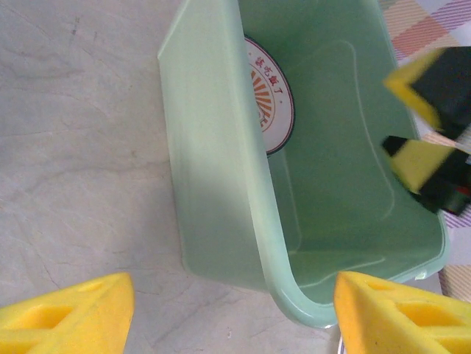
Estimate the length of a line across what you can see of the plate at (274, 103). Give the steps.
Actual size: about 14.4 cm
Edge pixels: (264, 50), (283, 145)
Apparent size = sqrt((283 - 264)^2 + (145 - 50)^2) = 97 px
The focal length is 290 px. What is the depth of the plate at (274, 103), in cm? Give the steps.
Distance = focal length * actual size / apparent size = 290 * 14.4 / 97 = 43.1 cm
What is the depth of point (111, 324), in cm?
7.8
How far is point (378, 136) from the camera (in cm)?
35.8
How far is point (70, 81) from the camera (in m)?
0.315
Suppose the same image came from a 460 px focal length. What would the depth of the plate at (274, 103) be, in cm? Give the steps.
Distance = focal length * actual size / apparent size = 460 * 14.4 / 97 = 68.3 cm
